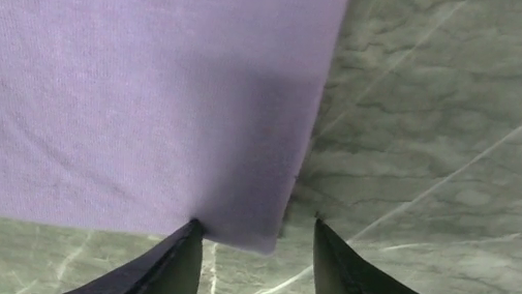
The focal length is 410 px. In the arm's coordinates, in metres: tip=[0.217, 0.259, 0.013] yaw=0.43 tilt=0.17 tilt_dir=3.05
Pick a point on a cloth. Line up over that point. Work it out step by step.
Cloth: at (128, 83)
Spot straight below the gripper: (256, 232)
Gap right in the image ≈ -0.030 m
Gap up in the image ≈ 0.063 m
Image right, in the arm's axes = (cos(yaw), sin(yaw)) = (cos(0.43), sin(0.43)) = (0.909, 0.417)
Image up, in the arm's axes = (-sin(yaw), cos(yaw)) = (-0.417, 0.909)
Move = gap right × image right + gap up × image up = -0.030 × (0.909, 0.417) + 0.063 × (-0.417, 0.909) = (-0.054, 0.045) m
Goal = tip + move = (0.217, 0.259) + (-0.054, 0.045) = (0.163, 0.304) m
Distance to move = √((-0.054)² + 0.045²) = 0.070 m
Lined up before moving (within 0.02 m)? 0.070 ≥ 0.02, so no
